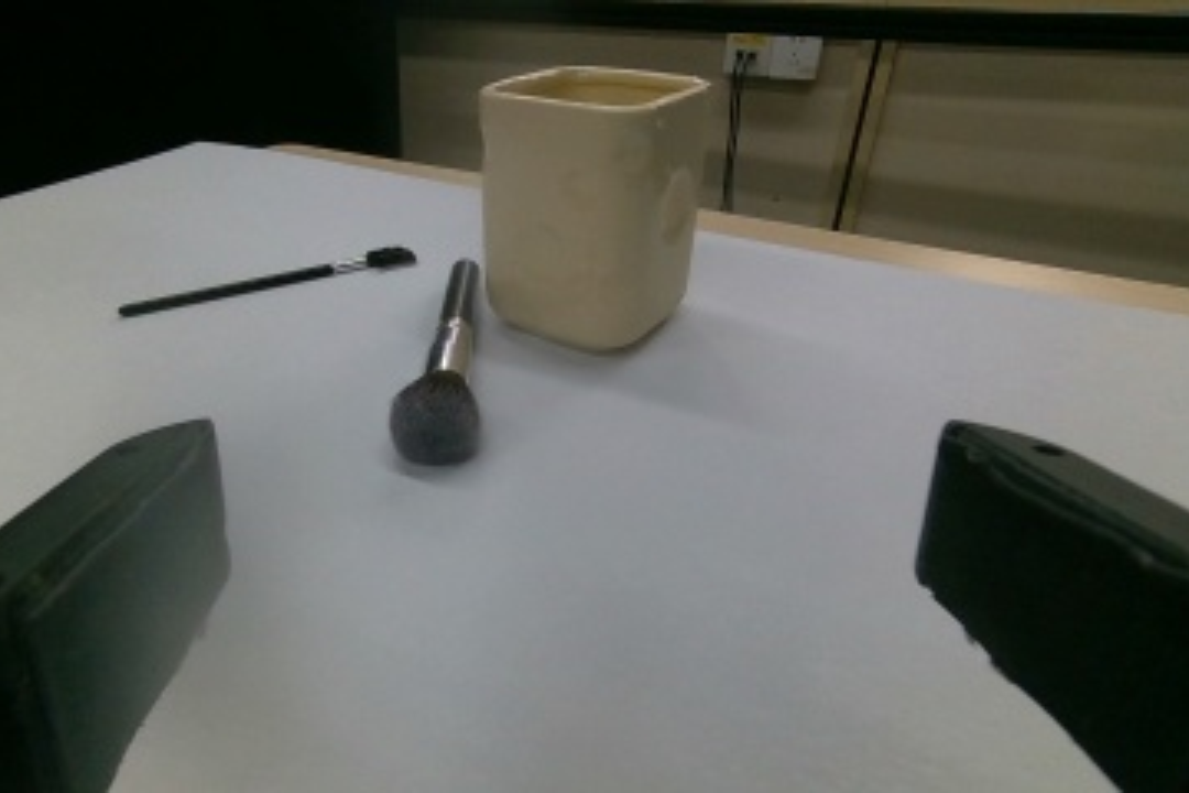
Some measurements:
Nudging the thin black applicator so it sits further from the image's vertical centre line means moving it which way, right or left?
left
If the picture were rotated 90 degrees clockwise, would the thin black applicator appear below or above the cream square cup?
above
